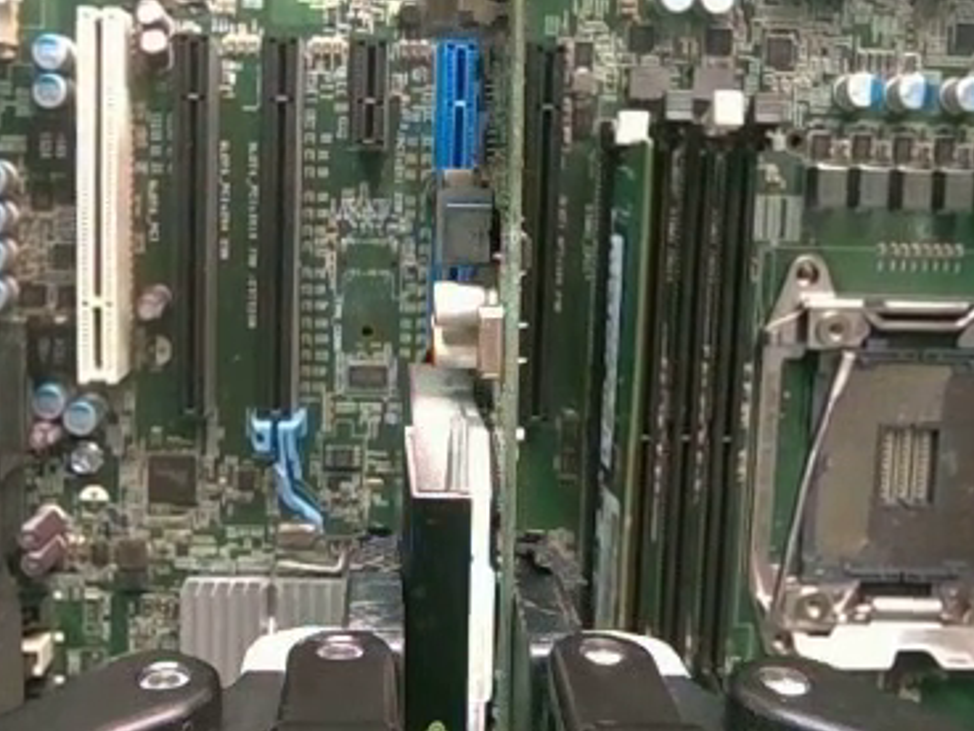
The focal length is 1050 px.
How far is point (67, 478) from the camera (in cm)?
25.6
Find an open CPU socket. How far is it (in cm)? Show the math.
Pixel: (911, 483)
Opposite edges: (901, 652), (914, 300)
Size in the image = sqrt((914 - 901)^2 + (652 - 300)^2) = 352 px
Actual size: about 8.7 cm
Depth = focal length * actual size / size in the image = 1050 * 8.7 / 352 = 26.0 cm
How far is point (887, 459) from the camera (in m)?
0.26
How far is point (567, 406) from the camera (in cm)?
25.6
